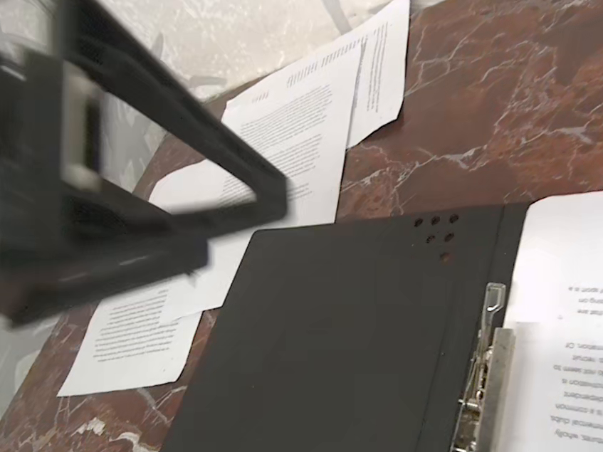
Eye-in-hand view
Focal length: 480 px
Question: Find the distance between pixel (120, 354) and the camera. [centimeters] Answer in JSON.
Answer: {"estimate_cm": 53.0}

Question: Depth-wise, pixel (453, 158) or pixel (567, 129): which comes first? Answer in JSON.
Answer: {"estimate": "pixel (567, 129)"}

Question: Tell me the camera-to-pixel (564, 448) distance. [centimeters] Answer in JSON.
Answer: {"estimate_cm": 20.4}

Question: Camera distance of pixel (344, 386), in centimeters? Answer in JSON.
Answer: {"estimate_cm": 31.1}

